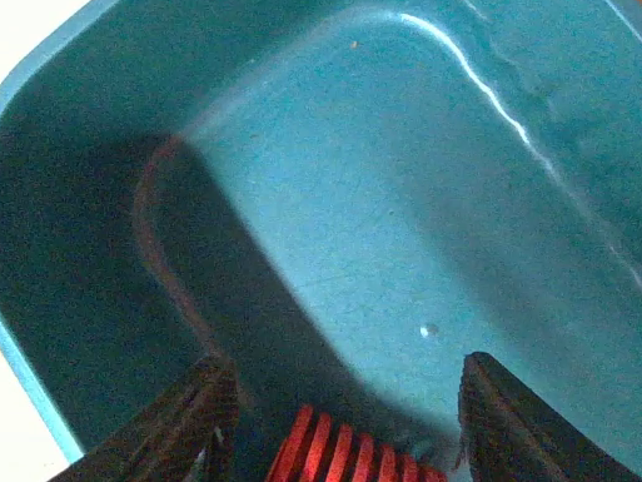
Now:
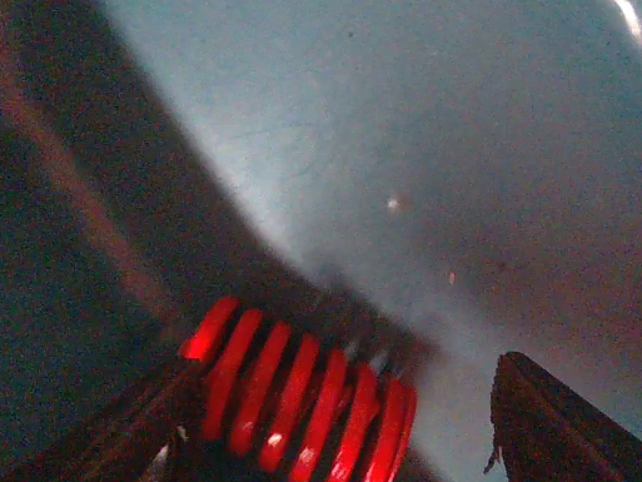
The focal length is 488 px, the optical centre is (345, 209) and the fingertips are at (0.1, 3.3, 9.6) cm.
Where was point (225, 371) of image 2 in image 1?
[311, 462]
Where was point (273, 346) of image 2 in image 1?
[342, 441]
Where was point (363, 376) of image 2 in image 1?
[408, 462]
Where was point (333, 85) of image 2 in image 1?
[379, 247]
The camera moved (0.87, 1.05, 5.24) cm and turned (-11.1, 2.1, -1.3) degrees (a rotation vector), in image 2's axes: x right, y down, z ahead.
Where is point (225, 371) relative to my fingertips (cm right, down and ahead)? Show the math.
Match in image 1: (311, 462)
Lens distortion: small
With the camera's turn undone = (311, 462) rotated by (11.1, -2.1, 1.3) degrees = (292, 351)
Disparity in x = 292 − 225 = 67 px
Pixels from centre = 292 − 345 = -53 px
Depth = (focal length × move right − pixels from centre × move ahead) ÷ disparity = (488 × 0.87 − (-53) × 5.24) ÷ 67 = (424.56 − (-277.72)) ÷ 67 = 702.28 ÷ 67 = 10.5 cm
Right of the camera = (x − centre x) × depth ÷ focal length = (225 − 345) × 10.5 ÷ 488 = -2.6 cm
Down from the camera = (y − centre y) × depth ÷ focal length = (371 − 209) × 10.5 ÷ 488 = 3.5 cm
From the fingertips = (right, down, depth) − fingertips = (-2.6, 3.5, 10.5) − (0.1, 3.3, 9.6) = (-2.7, 0.2, 0.9) cm
Between the fingers? maybe
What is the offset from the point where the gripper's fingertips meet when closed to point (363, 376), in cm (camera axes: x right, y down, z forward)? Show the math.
Match in image 1: (408, 462)
Lens distortion: small, but the shift is too small to rely on once the turn is undone
Depth ≈ 10.6 cm
Right of the camera = (x − centre x) × depth ÷ focal length = (363 − 345) × 10.6 ÷ 488 = 0.4 cm
Down from the camera = (y − centre y) × depth ÷ focal length = (376 − 209) × 10.6 ÷ 488 = 3.6 cm
From the fingertips = (right, down, depth) − fingertips = (0.4, 3.6, 10.6) − (0.1, 3.3, 9.6) = (0.3, 0.3, 1.0) cm
Between the fingers? maybe
